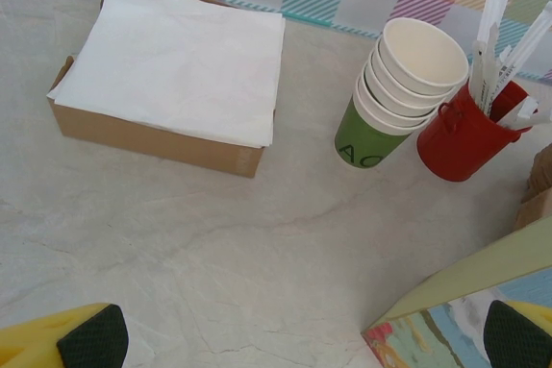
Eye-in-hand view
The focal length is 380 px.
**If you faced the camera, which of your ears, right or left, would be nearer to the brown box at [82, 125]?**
right

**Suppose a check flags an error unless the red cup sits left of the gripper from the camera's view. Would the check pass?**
no

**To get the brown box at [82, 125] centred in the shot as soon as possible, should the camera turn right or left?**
left

